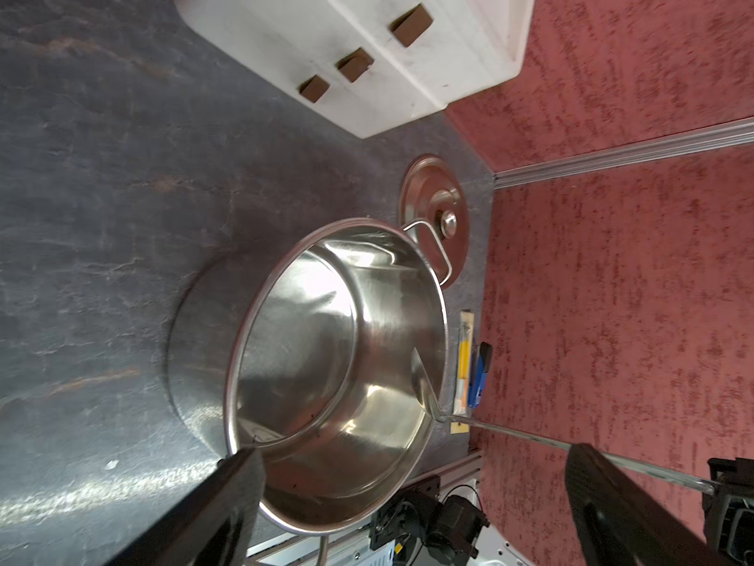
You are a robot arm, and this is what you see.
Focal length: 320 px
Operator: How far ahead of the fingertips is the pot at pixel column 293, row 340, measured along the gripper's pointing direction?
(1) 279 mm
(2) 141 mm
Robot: 1
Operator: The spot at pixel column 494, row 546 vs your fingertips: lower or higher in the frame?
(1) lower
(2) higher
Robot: 1
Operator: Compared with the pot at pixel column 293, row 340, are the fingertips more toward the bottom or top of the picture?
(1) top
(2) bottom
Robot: 2
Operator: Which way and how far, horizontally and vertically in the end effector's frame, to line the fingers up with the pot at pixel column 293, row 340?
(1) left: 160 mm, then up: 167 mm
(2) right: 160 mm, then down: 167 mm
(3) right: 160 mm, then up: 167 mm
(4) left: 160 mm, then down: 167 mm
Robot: 4
